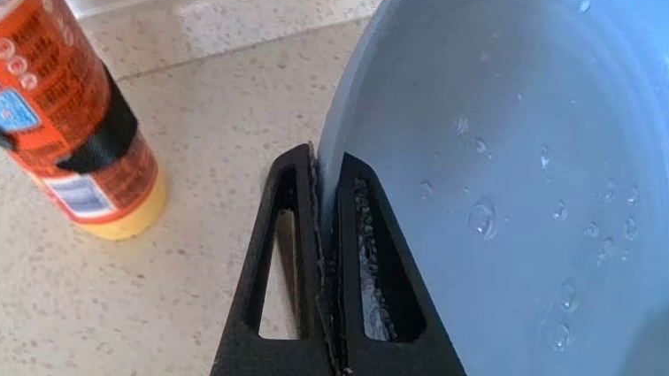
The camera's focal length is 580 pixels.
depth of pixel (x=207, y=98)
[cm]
Somewhere near 35.2 cm.

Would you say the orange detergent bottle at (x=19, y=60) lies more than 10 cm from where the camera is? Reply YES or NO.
YES

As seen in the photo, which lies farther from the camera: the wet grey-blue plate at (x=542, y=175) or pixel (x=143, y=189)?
It's pixel (x=143, y=189).

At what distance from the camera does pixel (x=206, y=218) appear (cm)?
Maybe 30.6 cm.

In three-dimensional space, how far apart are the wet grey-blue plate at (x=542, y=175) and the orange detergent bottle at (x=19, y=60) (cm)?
~18.2 cm

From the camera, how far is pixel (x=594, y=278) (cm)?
The camera is 21.4 cm from pixel (x=594, y=278).

